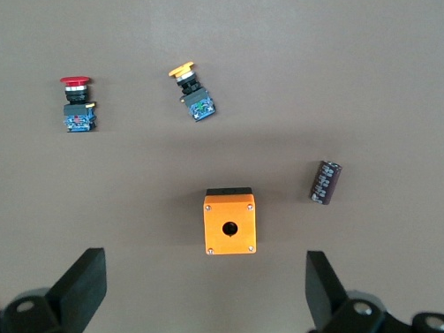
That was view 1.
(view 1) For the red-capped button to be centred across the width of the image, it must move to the right.
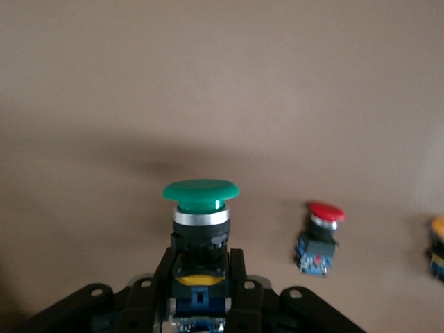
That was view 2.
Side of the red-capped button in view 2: right.
